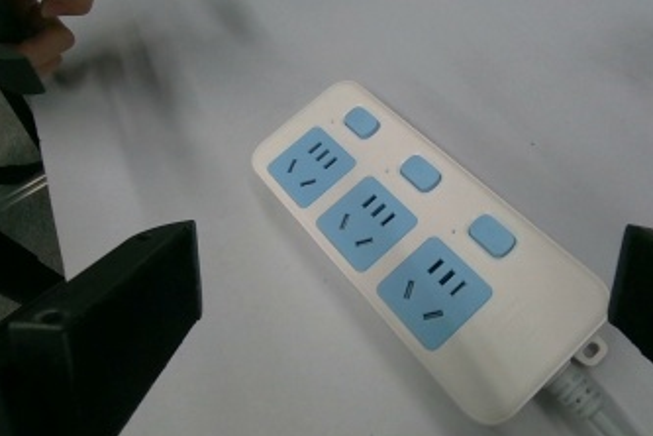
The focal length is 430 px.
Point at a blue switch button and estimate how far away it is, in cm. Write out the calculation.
Pixel: (489, 232)
Endpoints: (476, 219), (509, 253)
Apparent size = sqrt((509 - 476)^2 + (253 - 219)^2) = 47 px
Real size: about 1.8 cm
Distance = focal length * real size / apparent size = 430 * 1.8 / 47 = 16.5 cm
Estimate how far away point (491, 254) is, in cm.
17.0
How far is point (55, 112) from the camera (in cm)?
31.7
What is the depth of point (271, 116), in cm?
26.6
